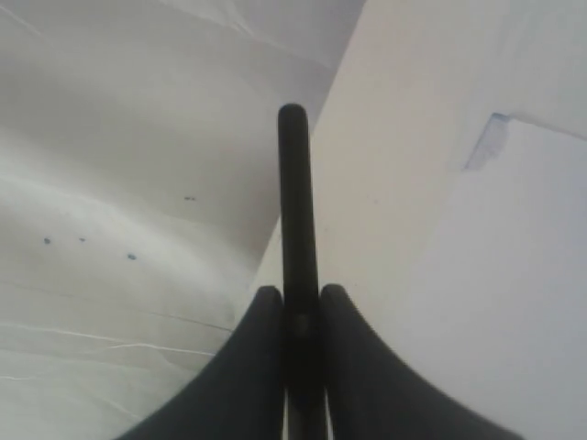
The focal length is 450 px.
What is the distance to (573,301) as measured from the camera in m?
0.17

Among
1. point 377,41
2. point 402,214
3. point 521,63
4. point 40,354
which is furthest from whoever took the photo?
point 40,354

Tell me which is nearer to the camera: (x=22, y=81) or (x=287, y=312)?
(x=287, y=312)

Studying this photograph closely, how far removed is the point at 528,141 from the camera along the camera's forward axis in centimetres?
21.5

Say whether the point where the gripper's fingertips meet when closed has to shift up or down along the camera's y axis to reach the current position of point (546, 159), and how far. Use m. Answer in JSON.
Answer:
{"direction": "up", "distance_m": 0.052}

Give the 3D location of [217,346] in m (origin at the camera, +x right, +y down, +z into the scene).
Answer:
(-0.116, 0.226, 0.702)

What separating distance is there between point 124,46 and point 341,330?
1.644 ft

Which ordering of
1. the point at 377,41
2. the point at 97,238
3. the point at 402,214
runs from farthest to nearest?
the point at 97,238
the point at 377,41
the point at 402,214

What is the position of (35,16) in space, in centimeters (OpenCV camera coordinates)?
(-27.0, -19.4, 47.9)

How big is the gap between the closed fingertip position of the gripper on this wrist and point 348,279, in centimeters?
22.2

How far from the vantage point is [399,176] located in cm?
31.1

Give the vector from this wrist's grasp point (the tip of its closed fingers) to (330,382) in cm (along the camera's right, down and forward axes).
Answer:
(0.7, 0.5, -2.3)

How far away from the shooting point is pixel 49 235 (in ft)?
1.92

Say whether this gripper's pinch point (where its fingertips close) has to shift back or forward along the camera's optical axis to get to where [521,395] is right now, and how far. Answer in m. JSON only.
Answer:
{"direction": "forward", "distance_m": 0.063}

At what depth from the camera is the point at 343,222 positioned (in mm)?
371

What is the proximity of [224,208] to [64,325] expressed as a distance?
282 millimetres

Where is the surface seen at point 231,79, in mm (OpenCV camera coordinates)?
(-73, -146, 545)

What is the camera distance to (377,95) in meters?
0.38

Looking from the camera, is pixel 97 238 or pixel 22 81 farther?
pixel 97 238

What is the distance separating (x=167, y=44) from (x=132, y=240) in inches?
10.10

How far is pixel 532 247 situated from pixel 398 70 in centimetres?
20.1

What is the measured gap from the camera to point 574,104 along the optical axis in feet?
0.65

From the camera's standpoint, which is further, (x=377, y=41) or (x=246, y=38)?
(x=246, y=38)

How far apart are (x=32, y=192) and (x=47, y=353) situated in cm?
24.5

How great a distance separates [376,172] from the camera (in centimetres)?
34.2

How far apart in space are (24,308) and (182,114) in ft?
1.13

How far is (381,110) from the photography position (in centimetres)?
36.4
